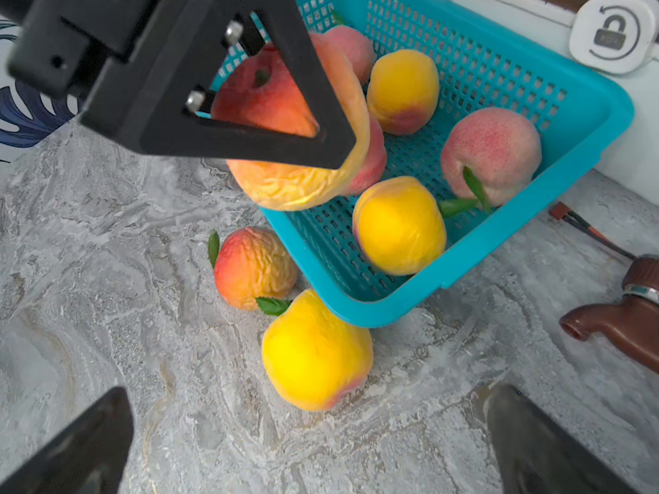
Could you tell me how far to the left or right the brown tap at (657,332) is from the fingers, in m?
0.24 m to the right
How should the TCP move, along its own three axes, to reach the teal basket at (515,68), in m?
0.17 m to the right, 0.04 m up and 0.27 m forward
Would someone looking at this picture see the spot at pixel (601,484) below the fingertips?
yes
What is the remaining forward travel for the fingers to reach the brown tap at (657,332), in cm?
13 cm
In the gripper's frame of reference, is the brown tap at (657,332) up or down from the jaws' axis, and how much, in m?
0.10 m down
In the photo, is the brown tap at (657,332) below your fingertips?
no
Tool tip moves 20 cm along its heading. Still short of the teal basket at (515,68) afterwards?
yes
